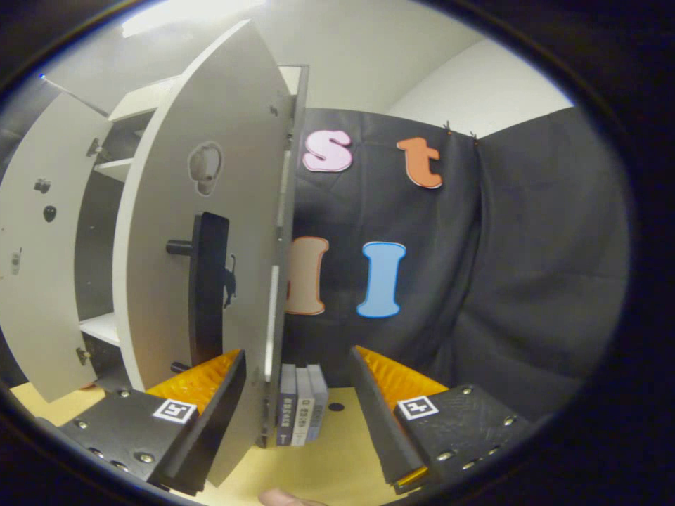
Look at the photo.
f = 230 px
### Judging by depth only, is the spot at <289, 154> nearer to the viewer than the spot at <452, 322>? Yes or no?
Yes

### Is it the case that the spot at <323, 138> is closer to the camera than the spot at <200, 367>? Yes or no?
No

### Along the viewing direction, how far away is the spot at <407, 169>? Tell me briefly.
The camera sees the spot at <407, 169> at a depth of 83.7 cm.

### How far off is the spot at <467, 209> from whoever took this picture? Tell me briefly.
The spot at <467, 209> has a depth from the camera of 82.0 cm.

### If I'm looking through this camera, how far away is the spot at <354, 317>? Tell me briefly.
The spot at <354, 317> appears at a camera distance of 81.8 cm.

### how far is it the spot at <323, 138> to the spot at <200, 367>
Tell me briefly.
Straight-line distance, the spot at <323, 138> to the spot at <200, 367>: 95.5 cm.

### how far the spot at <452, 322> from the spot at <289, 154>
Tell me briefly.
The real-world distance between the spot at <452, 322> and the spot at <289, 154> is approximately 94.1 cm.

